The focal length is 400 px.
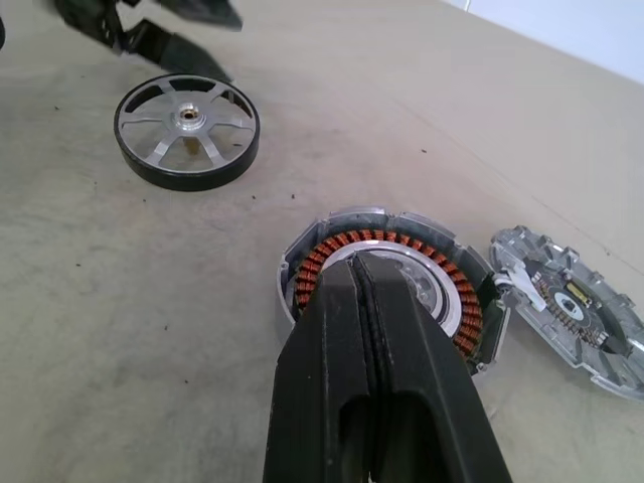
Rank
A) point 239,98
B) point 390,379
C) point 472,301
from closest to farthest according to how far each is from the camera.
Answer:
1. point 390,379
2. point 472,301
3. point 239,98

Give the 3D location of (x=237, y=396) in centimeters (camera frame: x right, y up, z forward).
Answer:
(-2.9, -5.7, 14.5)

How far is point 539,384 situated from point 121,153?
0.254 meters

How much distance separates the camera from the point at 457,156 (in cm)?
28.2

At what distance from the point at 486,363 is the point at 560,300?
0.236ft

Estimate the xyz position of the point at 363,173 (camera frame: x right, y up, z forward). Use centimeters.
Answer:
(2.9, 4.3, 25.6)

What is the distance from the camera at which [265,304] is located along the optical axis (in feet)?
0.577

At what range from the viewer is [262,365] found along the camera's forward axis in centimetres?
15.5

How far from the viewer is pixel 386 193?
0.243 metres

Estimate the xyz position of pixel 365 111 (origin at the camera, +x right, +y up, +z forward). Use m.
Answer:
(0.038, 0.104, 0.319)

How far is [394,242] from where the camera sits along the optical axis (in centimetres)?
18.7

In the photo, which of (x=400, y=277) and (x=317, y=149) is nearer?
(x=400, y=277)

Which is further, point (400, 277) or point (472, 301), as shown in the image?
point (472, 301)

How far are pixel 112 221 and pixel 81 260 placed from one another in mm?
28

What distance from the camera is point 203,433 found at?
0.135 meters

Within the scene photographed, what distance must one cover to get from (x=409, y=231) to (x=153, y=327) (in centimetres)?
12.2

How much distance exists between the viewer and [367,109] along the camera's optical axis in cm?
32.2

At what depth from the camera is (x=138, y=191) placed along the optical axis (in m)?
0.222

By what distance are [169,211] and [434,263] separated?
0.138 m

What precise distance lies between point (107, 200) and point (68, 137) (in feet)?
0.239

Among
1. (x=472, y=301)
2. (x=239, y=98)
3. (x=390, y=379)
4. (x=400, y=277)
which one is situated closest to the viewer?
(x=390, y=379)

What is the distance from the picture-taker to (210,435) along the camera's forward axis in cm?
13.5

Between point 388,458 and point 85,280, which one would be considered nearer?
point 388,458
